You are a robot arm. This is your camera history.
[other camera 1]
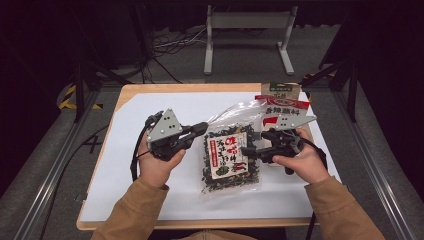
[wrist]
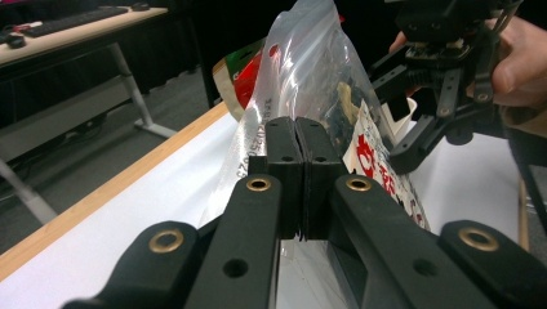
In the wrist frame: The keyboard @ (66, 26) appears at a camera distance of 1.183 meters.
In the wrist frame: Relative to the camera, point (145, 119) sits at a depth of 1.883 meters.
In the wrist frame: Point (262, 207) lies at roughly 0.068 meters from the camera.
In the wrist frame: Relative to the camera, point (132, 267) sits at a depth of 0.053 meters.
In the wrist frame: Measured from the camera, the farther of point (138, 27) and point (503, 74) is point (138, 27).
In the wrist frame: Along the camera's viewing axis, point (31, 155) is 1.761 meters out.
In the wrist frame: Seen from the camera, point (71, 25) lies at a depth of 1.195 meters.
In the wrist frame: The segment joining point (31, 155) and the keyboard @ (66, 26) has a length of 1.031 meters.
